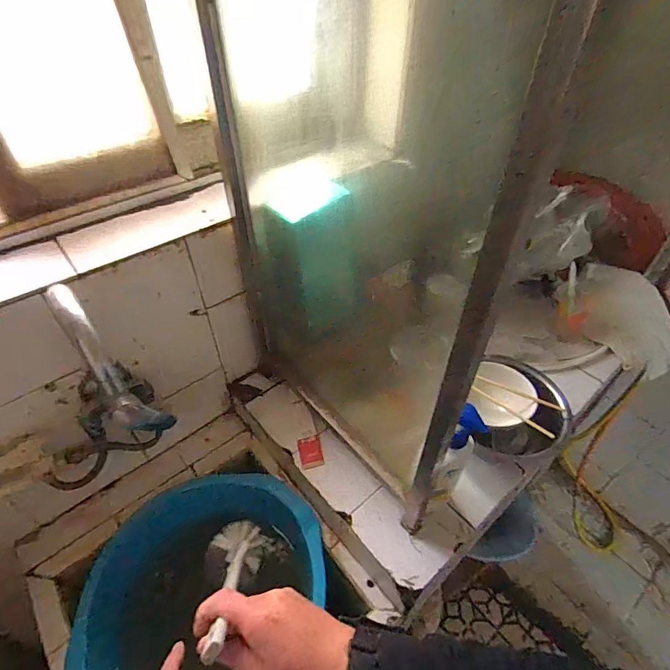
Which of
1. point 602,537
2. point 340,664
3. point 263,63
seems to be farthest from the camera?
point 602,537

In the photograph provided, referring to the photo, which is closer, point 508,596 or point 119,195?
point 119,195

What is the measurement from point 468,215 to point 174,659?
953 millimetres

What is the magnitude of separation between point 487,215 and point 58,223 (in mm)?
828

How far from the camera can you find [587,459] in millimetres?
1533

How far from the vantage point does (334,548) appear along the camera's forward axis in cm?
75.0

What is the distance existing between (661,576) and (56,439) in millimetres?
2003

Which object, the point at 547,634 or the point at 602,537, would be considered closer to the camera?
the point at 547,634

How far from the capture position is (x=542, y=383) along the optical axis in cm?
81.3

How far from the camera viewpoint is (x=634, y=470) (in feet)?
4.750

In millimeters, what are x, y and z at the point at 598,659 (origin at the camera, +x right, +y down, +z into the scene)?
(818, 1010, 1287)

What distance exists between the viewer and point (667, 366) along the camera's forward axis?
3.260 feet

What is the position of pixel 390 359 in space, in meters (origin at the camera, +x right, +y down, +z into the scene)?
(0.109, 0.048, 0.816)

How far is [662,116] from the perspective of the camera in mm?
954

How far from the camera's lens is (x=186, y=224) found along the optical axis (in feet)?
2.097

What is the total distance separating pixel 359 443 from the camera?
2.291 feet

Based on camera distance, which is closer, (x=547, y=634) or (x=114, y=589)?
(x=114, y=589)

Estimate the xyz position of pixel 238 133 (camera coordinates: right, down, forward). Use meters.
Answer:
(-0.132, -0.276, 0.569)

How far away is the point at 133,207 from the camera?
0.665 meters

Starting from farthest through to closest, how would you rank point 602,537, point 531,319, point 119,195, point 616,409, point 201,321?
point 602,537
point 616,409
point 531,319
point 201,321
point 119,195

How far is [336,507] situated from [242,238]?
47.7 centimetres

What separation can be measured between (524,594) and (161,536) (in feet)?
4.055

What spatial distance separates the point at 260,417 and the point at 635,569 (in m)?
1.601
